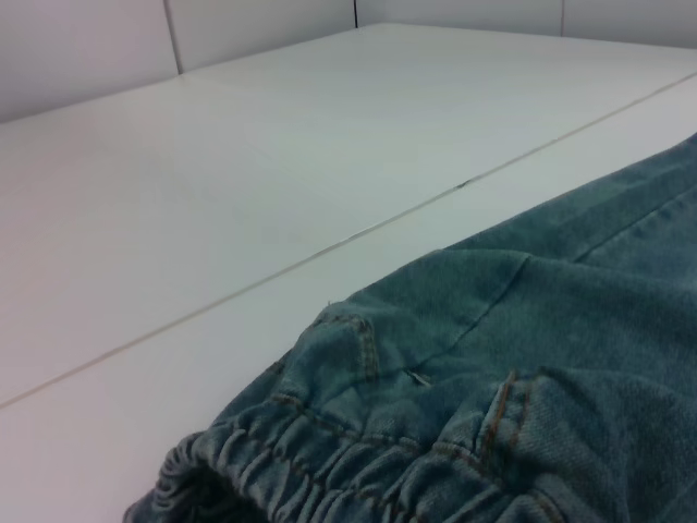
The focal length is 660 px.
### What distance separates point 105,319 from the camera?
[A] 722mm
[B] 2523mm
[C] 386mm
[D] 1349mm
C

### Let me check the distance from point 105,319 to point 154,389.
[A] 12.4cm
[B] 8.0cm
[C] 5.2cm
B

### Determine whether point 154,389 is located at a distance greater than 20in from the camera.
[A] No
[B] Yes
A

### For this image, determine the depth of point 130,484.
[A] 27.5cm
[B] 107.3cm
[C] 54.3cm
A

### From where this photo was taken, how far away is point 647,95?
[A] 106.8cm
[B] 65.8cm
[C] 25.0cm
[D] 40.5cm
B

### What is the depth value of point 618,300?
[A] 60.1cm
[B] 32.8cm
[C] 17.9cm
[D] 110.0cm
B

